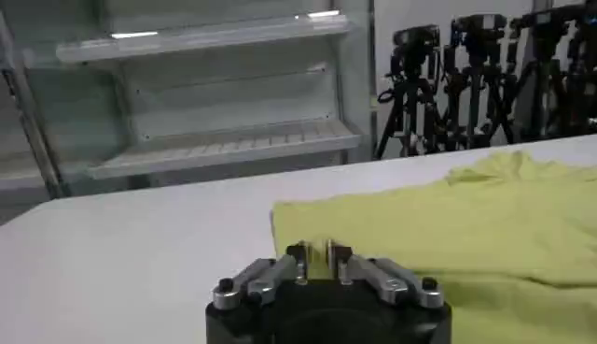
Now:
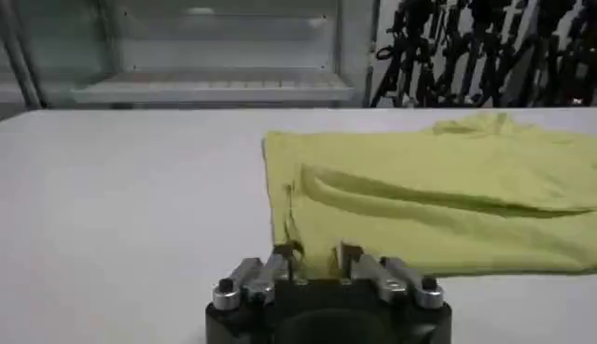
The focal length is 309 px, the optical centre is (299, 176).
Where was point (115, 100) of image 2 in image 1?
[129, 173]
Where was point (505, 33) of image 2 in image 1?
[503, 63]
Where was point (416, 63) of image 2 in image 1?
[419, 103]
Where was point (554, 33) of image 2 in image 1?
[553, 57]
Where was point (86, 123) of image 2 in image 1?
[98, 209]
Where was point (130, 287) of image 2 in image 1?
out of view
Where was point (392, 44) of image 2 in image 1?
[392, 87]
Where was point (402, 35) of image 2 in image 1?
[401, 77]
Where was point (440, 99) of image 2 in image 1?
[449, 134]
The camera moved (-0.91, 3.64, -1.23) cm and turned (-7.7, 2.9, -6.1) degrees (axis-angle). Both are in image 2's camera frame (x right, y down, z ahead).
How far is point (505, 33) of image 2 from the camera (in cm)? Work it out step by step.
Same point in image 1: (503, 63)
Lens distortion: small
Without the rotation = (503, 63) rotated by (7.7, -2.9, 6.1) degrees = (505, 41)
Parallax in y = 41 - 33 = 8 px, too small to triangulate
Estimated depth ~ 132.5 cm
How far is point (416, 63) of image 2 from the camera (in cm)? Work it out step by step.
Same point in image 1: (419, 103)
Lens distortion: small
Without the rotation = (419, 103) rotated by (7.7, -2.9, 6.1) degrees = (415, 72)
Parallax in y = 72 - 63 = 9 px, too small to triangulate
Estimated depth ~ 107.8 cm
